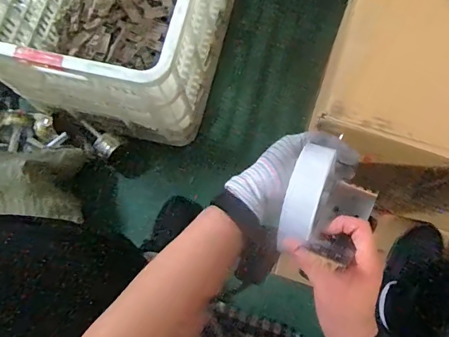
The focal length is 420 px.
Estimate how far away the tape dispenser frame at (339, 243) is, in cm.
42.5
